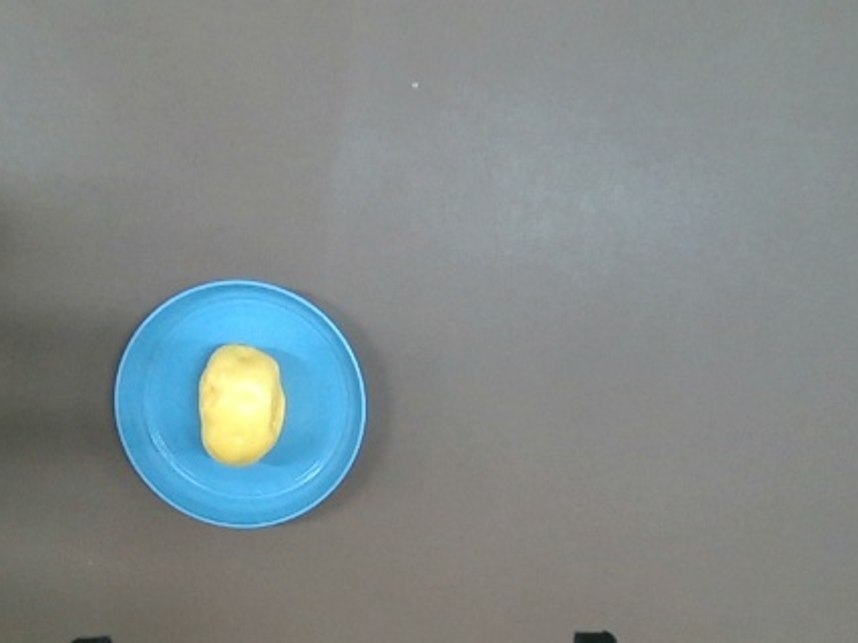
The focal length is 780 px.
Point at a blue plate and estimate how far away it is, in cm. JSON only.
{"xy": [274, 491], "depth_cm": 63.2}
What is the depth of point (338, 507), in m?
0.644
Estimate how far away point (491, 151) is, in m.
0.600
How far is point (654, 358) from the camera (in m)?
0.622
